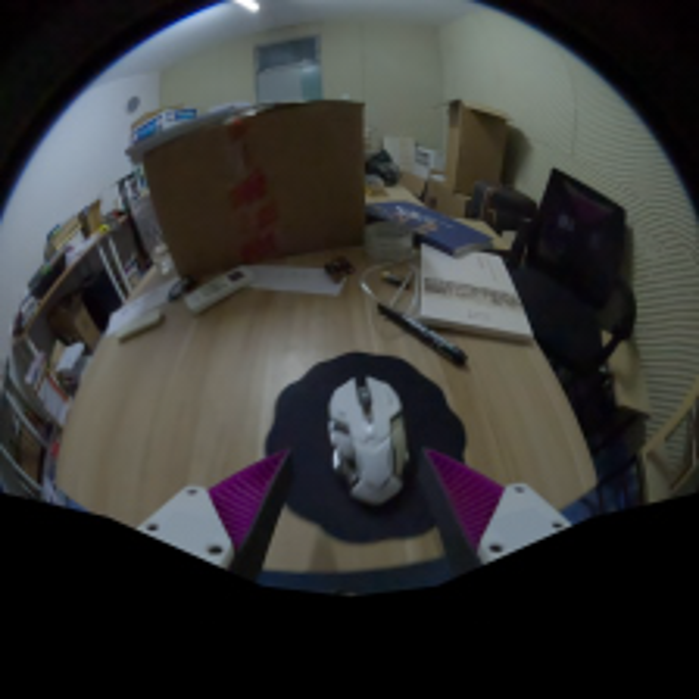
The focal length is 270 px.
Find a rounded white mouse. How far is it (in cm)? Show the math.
Pixel: (366, 432)
Edges: (334, 446), (405, 436)
Size in the image = √((405 - 334)² + (446 - 436)²) = 72 px
Actual size ≈ 6.1 cm
Depth = focal length · actual size / size in the image = 270 · 6.1 / 72 = 22.9 cm
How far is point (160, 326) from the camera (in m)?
0.403
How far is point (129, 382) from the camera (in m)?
0.317
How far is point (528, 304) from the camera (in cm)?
85.9
